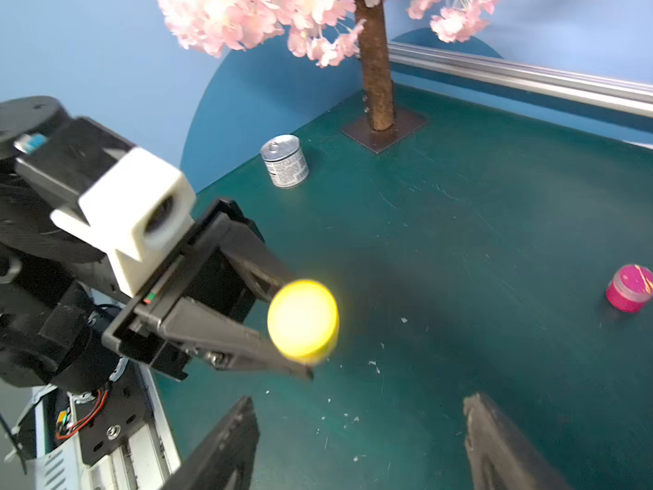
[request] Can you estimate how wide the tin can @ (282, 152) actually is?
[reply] roughly 7 cm
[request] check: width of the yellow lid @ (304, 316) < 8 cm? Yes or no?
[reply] yes
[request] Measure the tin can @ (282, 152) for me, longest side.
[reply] roughly 10 cm
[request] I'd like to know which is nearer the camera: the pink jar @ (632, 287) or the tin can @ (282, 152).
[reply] the pink jar
